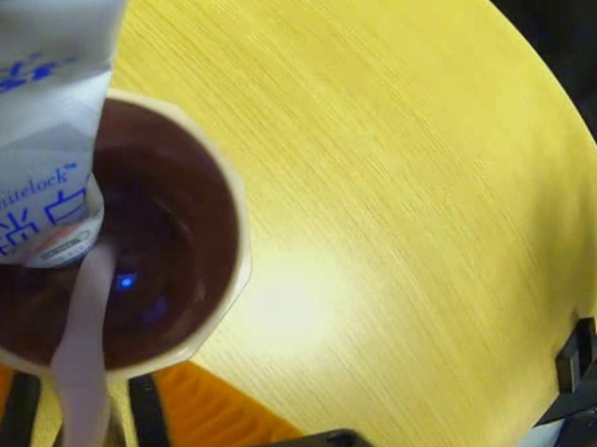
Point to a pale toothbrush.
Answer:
(79, 364)

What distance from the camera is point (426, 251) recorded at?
0.261 meters

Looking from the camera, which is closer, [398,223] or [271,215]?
[271,215]

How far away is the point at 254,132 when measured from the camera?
22.1cm

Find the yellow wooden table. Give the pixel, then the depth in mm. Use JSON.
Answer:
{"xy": [370, 71], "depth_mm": 268}

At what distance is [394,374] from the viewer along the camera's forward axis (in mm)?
241

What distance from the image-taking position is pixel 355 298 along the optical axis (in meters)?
0.233

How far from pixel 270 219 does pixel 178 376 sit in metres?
0.117

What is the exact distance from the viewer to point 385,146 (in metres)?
0.259

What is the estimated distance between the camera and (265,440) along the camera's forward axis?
0.286 ft

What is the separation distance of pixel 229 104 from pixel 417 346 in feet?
0.642

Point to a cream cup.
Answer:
(186, 200)

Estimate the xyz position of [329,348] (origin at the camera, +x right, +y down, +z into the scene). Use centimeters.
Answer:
(2.2, 7.4, 22.2)

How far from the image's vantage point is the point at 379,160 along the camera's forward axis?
255mm

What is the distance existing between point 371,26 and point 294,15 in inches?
2.56

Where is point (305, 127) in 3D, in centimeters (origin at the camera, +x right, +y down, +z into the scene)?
(0.6, -5.9, 23.5)

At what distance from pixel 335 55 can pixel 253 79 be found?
6.7 centimetres

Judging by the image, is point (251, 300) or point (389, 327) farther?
point (389, 327)

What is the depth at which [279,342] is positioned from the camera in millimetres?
210
